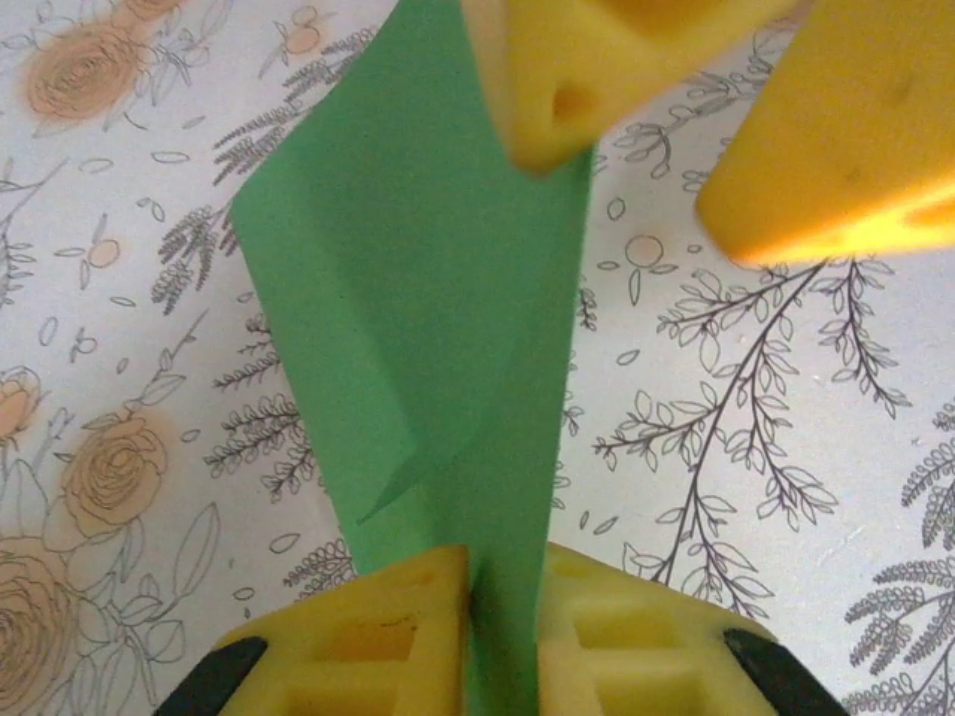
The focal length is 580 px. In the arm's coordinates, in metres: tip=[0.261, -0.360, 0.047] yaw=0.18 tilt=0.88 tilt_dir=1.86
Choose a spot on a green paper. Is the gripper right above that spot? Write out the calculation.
Green paper: pixel (436, 448)
Going straight down, the gripper lands at: (493, 571)
Error right in the picture ≈ -0.013 m
Error up in the picture ≈ 0.024 m
Picture right, in the arm's axes = (cos(yaw), sin(yaw)) = (cos(0.18), sin(0.18)) = (0.984, 0.179)
Picture up, in the arm's axes = (-sin(yaw), cos(yaw)) = (-0.179, 0.984)
Move = error right · picture right + error up · picture up = -0.013 · (0.984, 0.179) + 0.024 · (-0.179, 0.984) = (-0.017, 0.021) m
Goal = tip + move = (0.261, -0.360) + (-0.017, 0.021) = (0.244, -0.339) m
Length of the move = √((-0.017)² + 0.021²) = 0.027 m
Lined up (within 0.02 m)? 0.027 ≥ 0.02, so no
